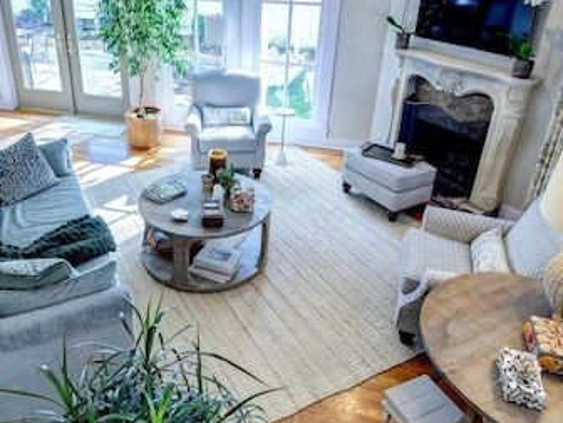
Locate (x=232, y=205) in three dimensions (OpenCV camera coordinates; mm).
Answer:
(-328, -47, 3118)

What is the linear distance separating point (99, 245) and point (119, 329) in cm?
50

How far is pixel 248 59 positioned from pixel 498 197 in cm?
263

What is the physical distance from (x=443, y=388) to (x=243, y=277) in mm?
1287

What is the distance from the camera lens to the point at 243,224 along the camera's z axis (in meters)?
3.01

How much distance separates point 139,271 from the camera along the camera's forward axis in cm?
326

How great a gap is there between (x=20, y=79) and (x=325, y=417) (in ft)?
17.1

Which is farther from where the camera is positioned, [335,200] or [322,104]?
[322,104]

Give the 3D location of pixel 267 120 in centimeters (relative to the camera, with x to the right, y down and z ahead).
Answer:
(-14, -83, 429)

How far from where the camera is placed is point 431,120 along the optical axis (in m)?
4.39

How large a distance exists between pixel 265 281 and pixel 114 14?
9.60 feet

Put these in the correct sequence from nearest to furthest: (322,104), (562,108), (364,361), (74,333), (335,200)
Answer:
(74,333) < (364,361) < (562,108) < (335,200) < (322,104)

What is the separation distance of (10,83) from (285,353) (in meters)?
4.85

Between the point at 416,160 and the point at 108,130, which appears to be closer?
the point at 416,160

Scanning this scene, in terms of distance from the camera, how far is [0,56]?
17.3 feet

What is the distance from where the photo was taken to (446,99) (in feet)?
13.9

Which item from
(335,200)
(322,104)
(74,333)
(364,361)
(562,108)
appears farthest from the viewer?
(322,104)

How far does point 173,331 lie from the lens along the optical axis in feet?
9.26

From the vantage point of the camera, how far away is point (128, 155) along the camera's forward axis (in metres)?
4.79

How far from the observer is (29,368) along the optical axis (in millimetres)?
2004

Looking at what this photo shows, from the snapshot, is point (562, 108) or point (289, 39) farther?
point (289, 39)

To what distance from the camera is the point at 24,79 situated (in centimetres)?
550

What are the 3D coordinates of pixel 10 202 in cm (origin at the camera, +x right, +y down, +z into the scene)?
(-184, -6, 311)
